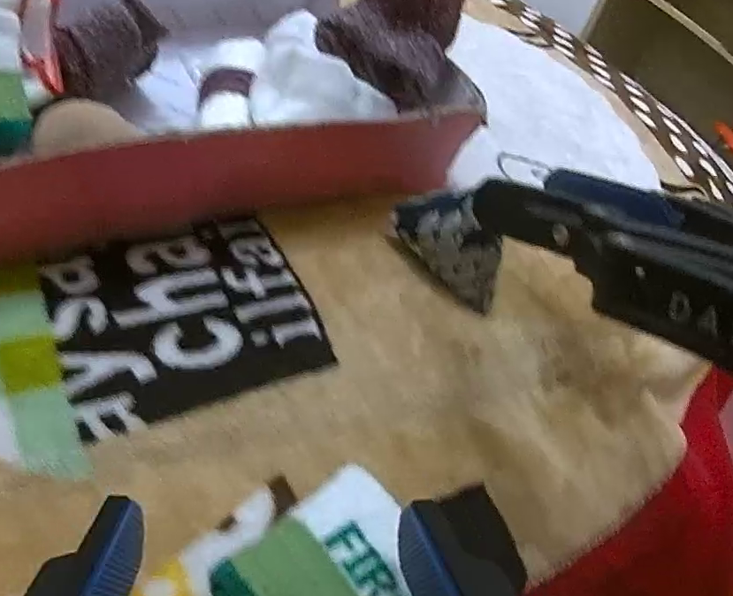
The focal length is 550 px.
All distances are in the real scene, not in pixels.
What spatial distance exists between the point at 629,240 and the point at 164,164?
0.457 ft

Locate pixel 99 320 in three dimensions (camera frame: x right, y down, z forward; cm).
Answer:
(-8.6, 0.6, 16.0)

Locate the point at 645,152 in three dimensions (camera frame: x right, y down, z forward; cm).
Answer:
(26.1, -13.9, 44.2)

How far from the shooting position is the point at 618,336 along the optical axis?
252 millimetres

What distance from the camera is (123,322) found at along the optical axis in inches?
6.41

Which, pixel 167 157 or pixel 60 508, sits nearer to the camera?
pixel 60 508

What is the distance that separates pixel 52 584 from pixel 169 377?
0.09m

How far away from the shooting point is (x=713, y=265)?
0.11 meters

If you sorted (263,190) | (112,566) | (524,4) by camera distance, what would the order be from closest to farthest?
(112,566) → (263,190) → (524,4)

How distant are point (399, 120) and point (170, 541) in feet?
0.57

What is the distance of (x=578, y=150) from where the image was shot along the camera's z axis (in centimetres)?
37.2

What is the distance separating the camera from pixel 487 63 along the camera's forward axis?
1.390 ft

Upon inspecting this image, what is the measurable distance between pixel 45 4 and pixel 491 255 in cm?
20.3

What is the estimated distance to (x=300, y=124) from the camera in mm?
184

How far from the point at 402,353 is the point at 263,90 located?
11.7 centimetres

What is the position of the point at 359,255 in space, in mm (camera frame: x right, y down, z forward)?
(-3, -17, 218)

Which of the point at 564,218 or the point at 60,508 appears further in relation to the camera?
the point at 564,218

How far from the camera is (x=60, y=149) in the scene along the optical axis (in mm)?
138

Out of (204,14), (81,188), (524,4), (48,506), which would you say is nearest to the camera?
(48,506)

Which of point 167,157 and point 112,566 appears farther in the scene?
point 167,157

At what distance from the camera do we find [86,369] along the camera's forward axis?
0.15m

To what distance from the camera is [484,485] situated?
187mm

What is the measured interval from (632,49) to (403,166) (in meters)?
1.44
